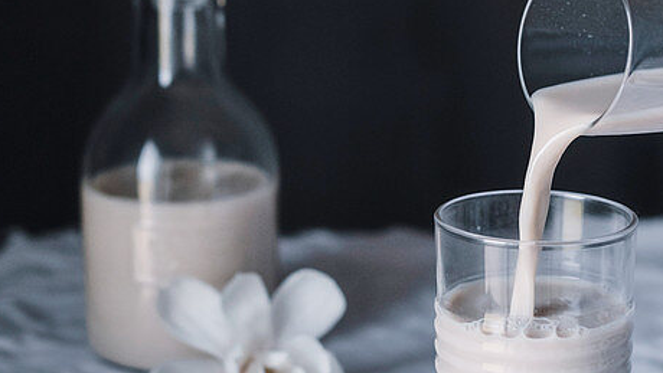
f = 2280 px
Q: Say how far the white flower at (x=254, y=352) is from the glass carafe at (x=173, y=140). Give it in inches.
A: 4.4 in.
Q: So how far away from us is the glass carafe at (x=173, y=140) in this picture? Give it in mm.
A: 1009 mm.
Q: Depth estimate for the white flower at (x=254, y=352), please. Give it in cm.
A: 95.1 cm.
